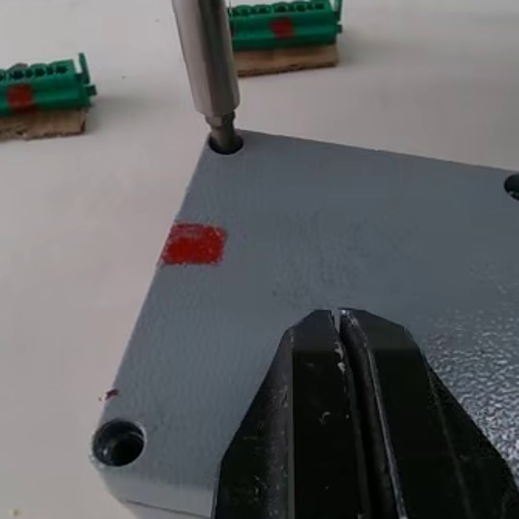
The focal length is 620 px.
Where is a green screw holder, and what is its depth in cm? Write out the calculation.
Position in the image: (287, 22)
Edge pixels: (284, 3), (290, 46)
Span in the image = √((290 − 284)² + (46 − 3)²) = 43 px
True span ≈ 1.6 cm
Depth = focal length × true span ÷ span in the image = 620 × 1.6 ÷ 43 = 23.1 cm
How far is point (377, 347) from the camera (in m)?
0.084
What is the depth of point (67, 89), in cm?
21.1
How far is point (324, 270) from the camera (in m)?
0.116
